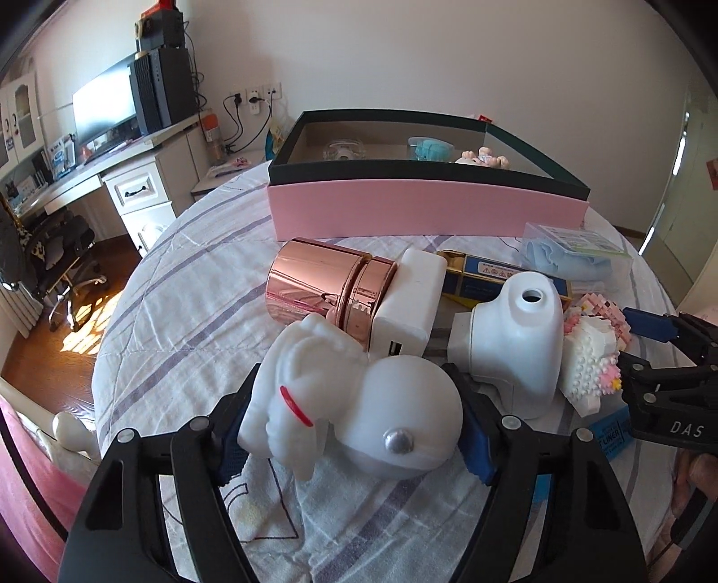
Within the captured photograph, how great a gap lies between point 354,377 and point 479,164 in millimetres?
240

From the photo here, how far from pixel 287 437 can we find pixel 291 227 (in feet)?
0.509

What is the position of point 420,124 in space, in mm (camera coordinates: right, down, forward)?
(98, -246, 336)

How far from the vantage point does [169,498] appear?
0.076 m

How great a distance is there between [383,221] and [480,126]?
0.303 metres

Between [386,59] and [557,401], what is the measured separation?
1.407 meters

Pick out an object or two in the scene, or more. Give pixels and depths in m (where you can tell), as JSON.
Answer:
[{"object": "rose-gold canister", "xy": [314, 283], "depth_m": 0.118}, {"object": "pink box", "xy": [426, 211], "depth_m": 0.189}, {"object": "white power bank", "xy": [409, 301], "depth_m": 0.110}, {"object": "monitor", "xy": [106, 108]}]

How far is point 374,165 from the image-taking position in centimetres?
16.5

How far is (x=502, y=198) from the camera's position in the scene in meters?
0.180

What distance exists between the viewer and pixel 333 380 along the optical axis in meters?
0.077

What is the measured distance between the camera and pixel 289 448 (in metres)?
0.070

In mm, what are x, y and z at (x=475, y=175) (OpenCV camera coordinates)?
(87, -85, 169)

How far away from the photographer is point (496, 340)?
9.9 cm

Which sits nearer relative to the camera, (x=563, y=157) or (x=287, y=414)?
(x=287, y=414)

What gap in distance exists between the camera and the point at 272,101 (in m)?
1.037

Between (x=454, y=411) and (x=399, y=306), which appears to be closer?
(x=454, y=411)

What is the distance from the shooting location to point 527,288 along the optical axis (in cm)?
10.0

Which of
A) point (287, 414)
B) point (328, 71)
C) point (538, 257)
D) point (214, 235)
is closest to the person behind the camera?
point (287, 414)
